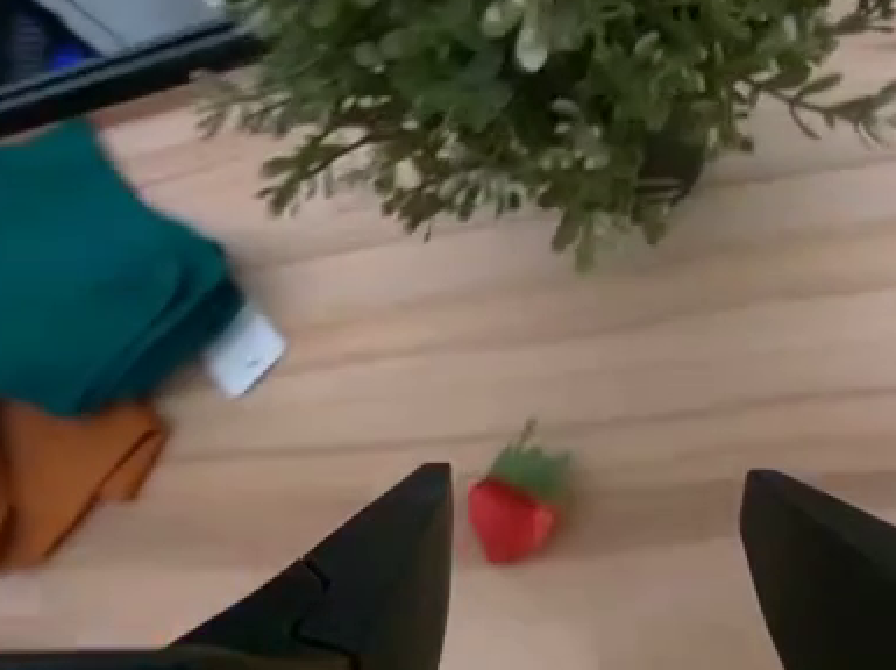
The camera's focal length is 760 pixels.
(1) Once the photo is flipped top to bottom, which side of the frame holds the white tag seen at (247, 350), left or right?
Solution: left
(2) Which direction, left or right, is a sideways-moving arm going if it passes over the red toy strawberry seen at (510, 496) before the white tag seen at (247, 350)?
Solution: left
